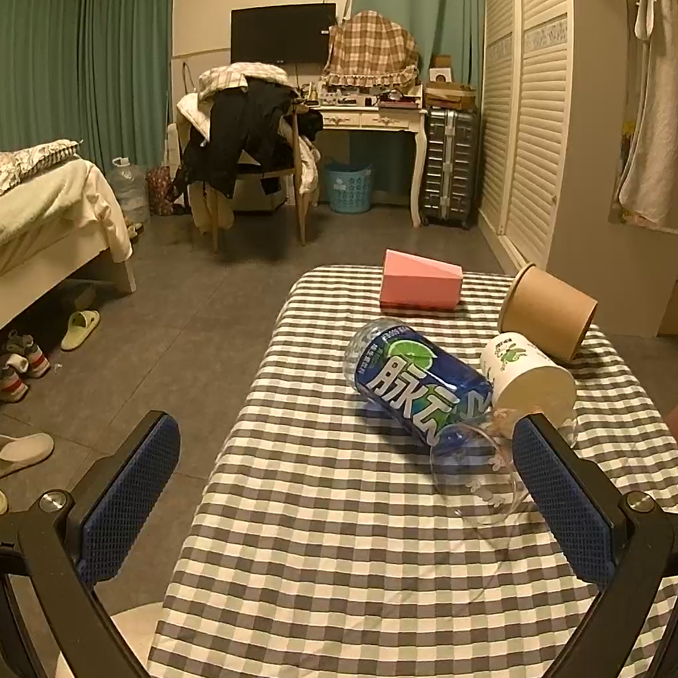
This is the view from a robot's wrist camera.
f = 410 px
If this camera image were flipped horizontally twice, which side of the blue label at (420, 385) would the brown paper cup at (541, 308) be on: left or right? right
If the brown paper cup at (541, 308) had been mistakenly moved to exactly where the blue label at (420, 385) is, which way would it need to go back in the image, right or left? right
